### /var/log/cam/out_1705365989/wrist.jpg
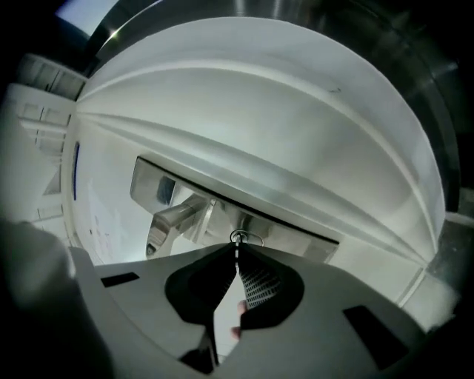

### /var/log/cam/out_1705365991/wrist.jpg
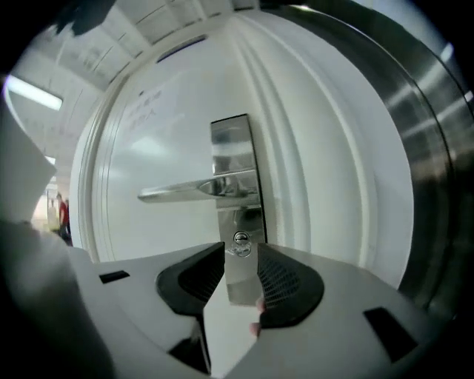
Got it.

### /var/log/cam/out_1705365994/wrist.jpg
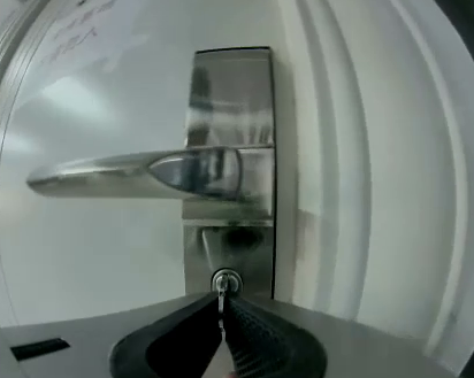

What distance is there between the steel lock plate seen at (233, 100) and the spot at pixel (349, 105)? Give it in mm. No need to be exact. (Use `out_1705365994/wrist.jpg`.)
80 mm
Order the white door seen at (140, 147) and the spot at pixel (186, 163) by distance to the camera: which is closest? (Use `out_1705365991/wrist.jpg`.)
the spot at pixel (186, 163)
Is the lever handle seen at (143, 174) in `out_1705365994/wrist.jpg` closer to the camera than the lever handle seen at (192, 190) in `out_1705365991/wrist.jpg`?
yes
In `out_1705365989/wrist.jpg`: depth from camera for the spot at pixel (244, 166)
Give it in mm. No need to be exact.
96 mm
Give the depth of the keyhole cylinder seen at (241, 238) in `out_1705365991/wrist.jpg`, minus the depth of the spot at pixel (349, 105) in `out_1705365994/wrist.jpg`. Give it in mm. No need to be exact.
54 mm
